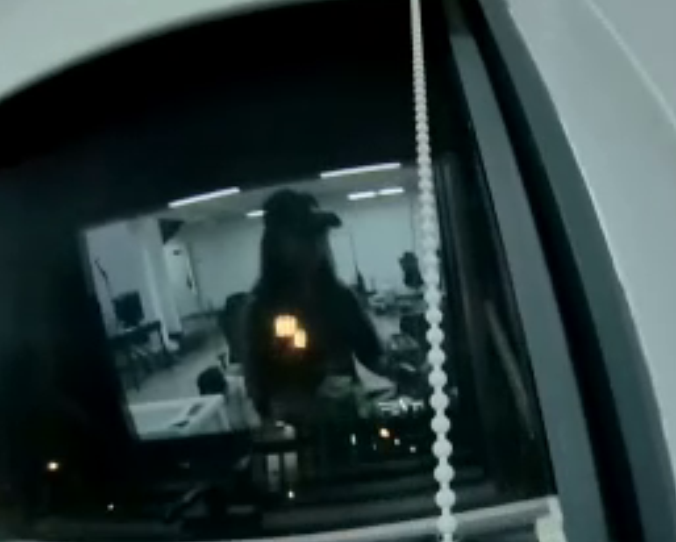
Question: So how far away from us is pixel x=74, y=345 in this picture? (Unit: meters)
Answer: That's 0.378 m.

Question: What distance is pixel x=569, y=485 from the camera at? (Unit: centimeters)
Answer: Close to 19.4 cm.

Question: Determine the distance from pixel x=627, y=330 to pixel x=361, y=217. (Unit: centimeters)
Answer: ~23.2 cm

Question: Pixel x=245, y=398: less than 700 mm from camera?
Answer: Yes.

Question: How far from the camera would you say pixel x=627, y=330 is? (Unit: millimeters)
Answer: About 206 mm from the camera.

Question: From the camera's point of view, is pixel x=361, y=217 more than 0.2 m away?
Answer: Yes.

